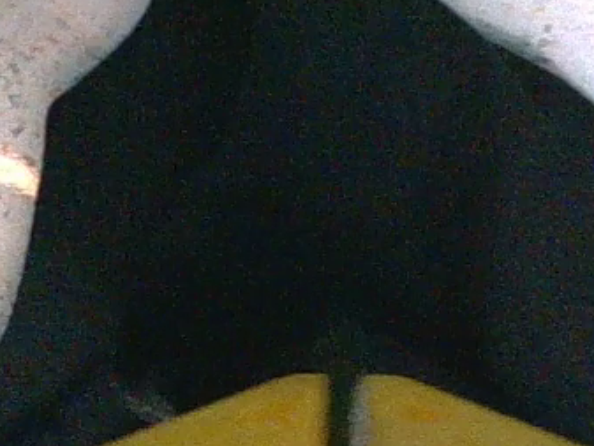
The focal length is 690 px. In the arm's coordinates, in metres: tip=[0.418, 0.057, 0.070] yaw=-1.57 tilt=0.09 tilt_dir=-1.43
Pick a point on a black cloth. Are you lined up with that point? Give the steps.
Black cloth: pixel (302, 163)
Where the gripper would land: (321, 205)
Error right in the image: about -0.004 m
Error up in the image: about 0.010 m
Image right, in the arm's axes = (cos(yaw), sin(yaw)) = (cos(-1.57), sin(-1.57)) = (0.001, -1.000)
Image up, in the arm's axes = (-sin(yaw), cos(yaw)) = (1.000, 0.001)
Move = error right * image right + error up * image up = -0.004 * (0.001, -1.000) + 0.010 * (1.000, 0.001) = (0.010, 0.004) m
New position = tip + move = (0.418, 0.057) + (0.010, 0.004) = (0.428, 0.061) m
Length of the move = sqrt(0.010^2 + 0.004^2) = 0.011 m
Lined up (within 0.02 m)? 0.011 < 0.02, so yes
